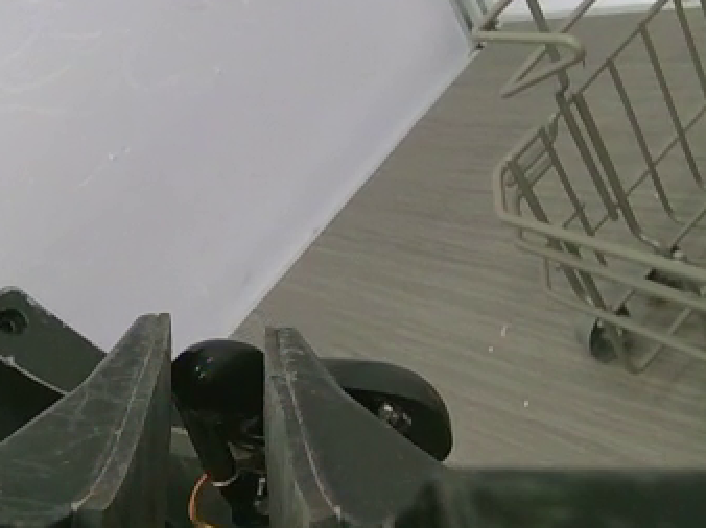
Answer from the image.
Input: is the camera less than 300 millimeters away from pixel <49, 78>
(a) No
(b) Yes
Output: a
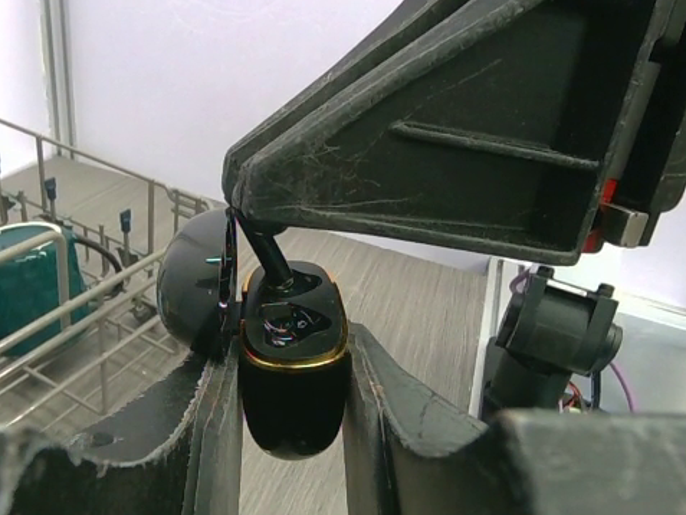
Input: is the camera less than 60 millimeters away from pixel <413, 392>
(a) No
(b) Yes
Output: a
